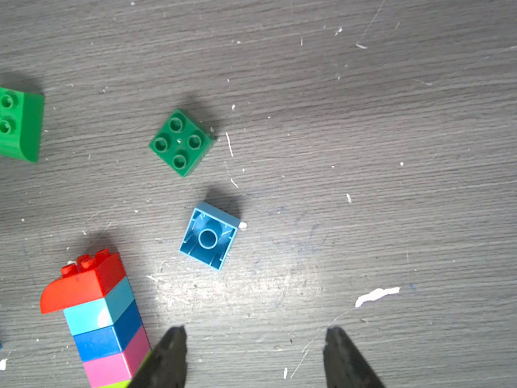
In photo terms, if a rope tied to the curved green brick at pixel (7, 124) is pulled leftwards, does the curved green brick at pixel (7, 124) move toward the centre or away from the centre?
away from the centre
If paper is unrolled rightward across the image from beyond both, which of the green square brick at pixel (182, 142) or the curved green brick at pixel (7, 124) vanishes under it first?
the curved green brick
